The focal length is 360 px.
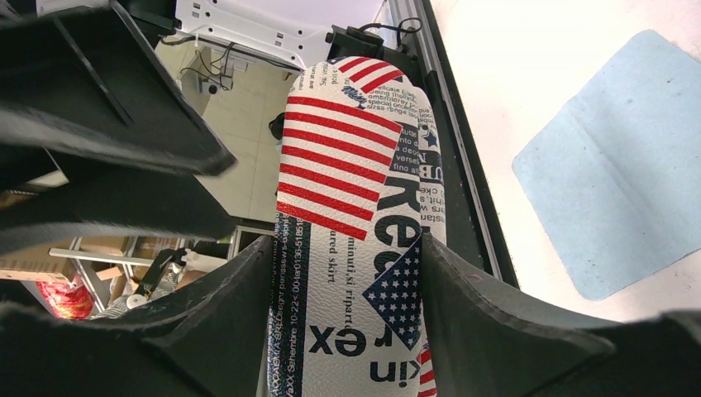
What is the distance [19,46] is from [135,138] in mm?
48

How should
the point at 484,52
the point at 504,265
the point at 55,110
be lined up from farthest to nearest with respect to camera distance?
the point at 484,52
the point at 504,265
the point at 55,110

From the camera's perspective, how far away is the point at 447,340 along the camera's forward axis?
0.308ft

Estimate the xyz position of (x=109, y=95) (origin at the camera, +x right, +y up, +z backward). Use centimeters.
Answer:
(-9.1, 4.0, -13.5)

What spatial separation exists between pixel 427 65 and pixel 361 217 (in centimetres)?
43.4

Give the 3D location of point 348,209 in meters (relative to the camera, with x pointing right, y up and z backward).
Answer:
(0.000, -0.004, -0.139)

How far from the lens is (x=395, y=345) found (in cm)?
13.3

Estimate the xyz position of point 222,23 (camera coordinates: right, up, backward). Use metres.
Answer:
(-0.161, 0.229, -0.456)

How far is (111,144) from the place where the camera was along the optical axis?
0.130 m

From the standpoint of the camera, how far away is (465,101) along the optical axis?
0.407 meters

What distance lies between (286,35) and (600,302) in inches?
17.99

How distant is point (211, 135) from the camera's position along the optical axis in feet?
0.469

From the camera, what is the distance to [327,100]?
0.144 m

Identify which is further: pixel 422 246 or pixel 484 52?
pixel 484 52

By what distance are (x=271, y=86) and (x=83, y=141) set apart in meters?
3.399

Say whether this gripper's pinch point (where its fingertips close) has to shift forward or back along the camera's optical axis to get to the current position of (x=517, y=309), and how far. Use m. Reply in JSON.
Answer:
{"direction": "back", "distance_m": 0.079}

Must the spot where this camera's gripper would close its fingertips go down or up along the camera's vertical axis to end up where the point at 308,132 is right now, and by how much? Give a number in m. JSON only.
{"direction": "up", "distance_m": 0.045}

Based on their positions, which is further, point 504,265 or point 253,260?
point 504,265

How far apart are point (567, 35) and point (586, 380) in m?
0.330

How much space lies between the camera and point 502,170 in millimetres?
332

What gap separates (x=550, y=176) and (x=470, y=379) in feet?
0.824

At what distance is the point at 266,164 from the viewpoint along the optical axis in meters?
2.954

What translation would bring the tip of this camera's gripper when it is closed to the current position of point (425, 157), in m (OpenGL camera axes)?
(0.035, 0.036, -0.004)

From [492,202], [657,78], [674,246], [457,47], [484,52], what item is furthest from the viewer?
[457,47]

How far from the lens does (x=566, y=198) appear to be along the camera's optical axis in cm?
26.3

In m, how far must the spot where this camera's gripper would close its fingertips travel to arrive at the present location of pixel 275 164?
2.917

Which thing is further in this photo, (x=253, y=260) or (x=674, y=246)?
(x=674, y=246)
